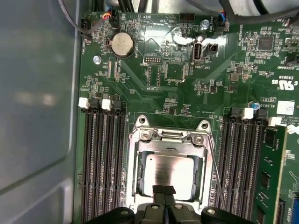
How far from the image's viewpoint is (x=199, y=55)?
0.151 m

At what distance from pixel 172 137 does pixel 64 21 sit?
131mm

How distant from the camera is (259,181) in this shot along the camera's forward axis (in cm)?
15.4

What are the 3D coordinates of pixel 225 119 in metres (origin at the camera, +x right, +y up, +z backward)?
(0.067, -0.004, -0.161)

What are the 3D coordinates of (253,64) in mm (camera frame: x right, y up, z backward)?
(89, 43, -157)

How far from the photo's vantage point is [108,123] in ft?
0.559

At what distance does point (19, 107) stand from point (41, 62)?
0.115 feet

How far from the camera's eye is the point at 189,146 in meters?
0.161

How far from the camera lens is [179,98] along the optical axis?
0.166m

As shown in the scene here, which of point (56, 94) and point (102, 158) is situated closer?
point (56, 94)

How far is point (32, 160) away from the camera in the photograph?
0.409 ft

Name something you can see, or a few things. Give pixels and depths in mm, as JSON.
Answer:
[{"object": "cpu cover", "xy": [170, 147], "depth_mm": 163}]

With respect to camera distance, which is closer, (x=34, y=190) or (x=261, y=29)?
(x=34, y=190)

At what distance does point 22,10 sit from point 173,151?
0.475 feet

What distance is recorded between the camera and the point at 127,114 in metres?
0.171

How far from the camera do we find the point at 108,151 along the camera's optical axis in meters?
0.173

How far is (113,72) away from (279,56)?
0.471 feet
